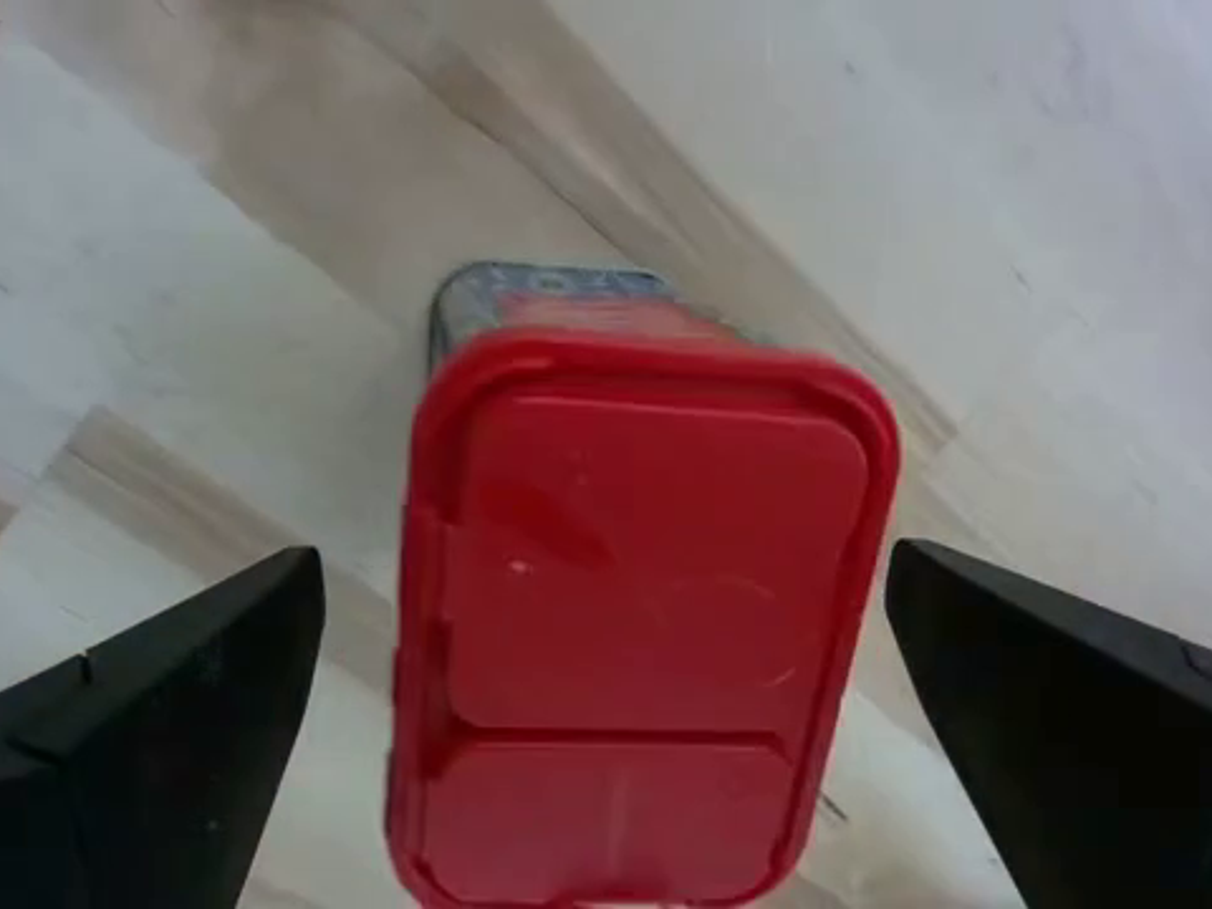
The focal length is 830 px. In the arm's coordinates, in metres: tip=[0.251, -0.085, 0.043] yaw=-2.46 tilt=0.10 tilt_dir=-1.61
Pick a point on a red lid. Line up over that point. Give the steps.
Red lid: at (627, 607)
Where the gripper would land: (628, 587)
Error right in the image ≈ -0.005 m
Error up in the image ≈ 0.012 m (measured parallel to the ground, though from here the point appears below the landing spot)
Image right, in the arm's axes = (cos(yaw), sin(yaw)) = (cos(-2.46), sin(-2.46)) = (-0.777, -0.630)
Image up, in the arm's axes = (-sin(yaw), cos(yaw)) = (0.630, -0.777)
Move = error right * image right + error up * image up = -0.005 * (-0.777, -0.630) + 0.012 * (0.630, -0.777) = (0.011, -0.006) m
Target = tip + move = (0.251, -0.085) + (0.011, -0.006) = (0.262, -0.091) m
Length of the move = sqrt(0.011^2 + (-0.006)^2) = 0.013 m
Lined up before the move (within 0.02 m)? 0.013 < 0.02, so yes
